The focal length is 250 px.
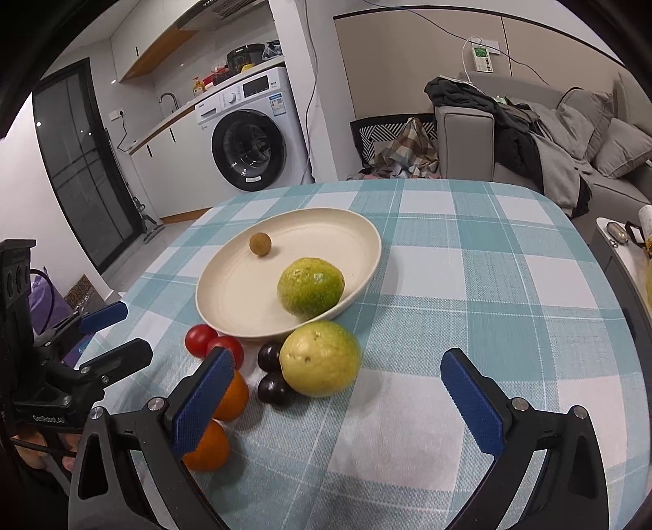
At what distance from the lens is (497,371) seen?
13.9 centimetres

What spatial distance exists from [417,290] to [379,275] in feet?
0.13

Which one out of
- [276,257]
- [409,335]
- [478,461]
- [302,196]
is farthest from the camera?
[302,196]

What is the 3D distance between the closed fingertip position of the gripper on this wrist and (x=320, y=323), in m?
0.03

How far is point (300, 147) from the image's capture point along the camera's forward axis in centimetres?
108.2

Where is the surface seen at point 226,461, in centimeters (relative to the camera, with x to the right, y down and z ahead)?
(-7.7, 12.3, 12.8)

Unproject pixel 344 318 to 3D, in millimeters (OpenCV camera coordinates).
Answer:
(6, 29, 205)

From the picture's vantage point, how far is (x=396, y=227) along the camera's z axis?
291 mm

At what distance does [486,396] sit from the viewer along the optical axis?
6.7 centimetres

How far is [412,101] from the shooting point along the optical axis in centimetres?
117.0

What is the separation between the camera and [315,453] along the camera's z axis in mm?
129

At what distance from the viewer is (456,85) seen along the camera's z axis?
0.62 meters

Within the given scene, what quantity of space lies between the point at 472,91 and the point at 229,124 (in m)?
1.14

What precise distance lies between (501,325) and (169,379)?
0.974 ft

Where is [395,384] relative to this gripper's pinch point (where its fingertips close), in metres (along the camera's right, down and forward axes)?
(0.037, 0.031, 0.025)

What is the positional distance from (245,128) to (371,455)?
1530 mm

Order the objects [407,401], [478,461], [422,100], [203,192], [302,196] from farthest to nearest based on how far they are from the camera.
[203,192] → [422,100] → [302,196] → [407,401] → [478,461]

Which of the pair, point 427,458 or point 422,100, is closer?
point 427,458

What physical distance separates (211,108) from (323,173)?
0.75 metres

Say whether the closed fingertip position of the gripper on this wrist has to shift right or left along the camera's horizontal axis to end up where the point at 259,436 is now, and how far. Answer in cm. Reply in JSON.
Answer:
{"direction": "left", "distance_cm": 5.4}

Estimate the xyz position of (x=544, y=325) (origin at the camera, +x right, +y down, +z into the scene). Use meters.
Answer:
(0.168, 0.035, 0.151)

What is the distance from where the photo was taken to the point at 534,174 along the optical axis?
0.60 metres

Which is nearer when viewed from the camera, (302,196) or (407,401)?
(407,401)

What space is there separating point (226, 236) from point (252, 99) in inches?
39.35

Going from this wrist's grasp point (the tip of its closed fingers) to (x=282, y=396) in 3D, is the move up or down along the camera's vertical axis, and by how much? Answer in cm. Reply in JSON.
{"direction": "down", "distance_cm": 3.5}

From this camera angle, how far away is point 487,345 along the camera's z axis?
0.512ft

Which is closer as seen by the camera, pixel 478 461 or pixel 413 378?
pixel 478 461
